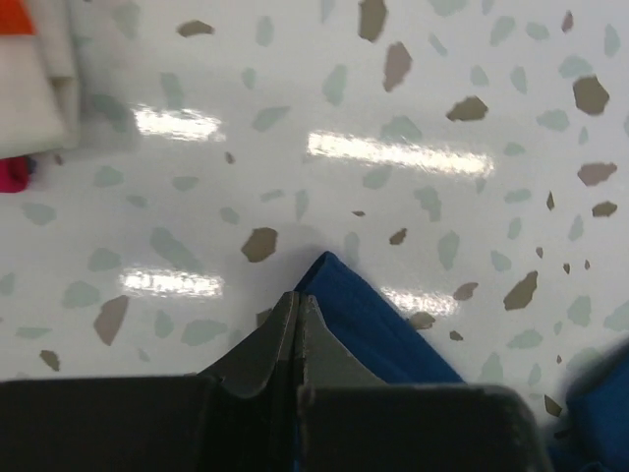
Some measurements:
The navy shirt at x=377, y=329 — depth? About 0.195 m.
What distance is the surface at x=73, y=38 from the camera at? About 0.153 m.
Less than 0.31 m between the lens and the surface at x=424, y=333? (Y/N) Y.
Measure how far the surface at x=73, y=38 and the navy shirt at x=377, y=329 are from each other. About 0.186 m.
Give me the direct distance from the surface at x=16, y=386 to the surface at x=385, y=107. About 0.167 m.
I'm trying to tell which is farther from the camera, the surface at x=19, y=274 or the surface at x=16, y=386. The surface at x=19, y=274.
What distance is there between the surface at x=19, y=274 and the surface at x=424, y=333? About 0.197 m.
Estimate depth: the surface at x=385, y=107. About 0.173 m.
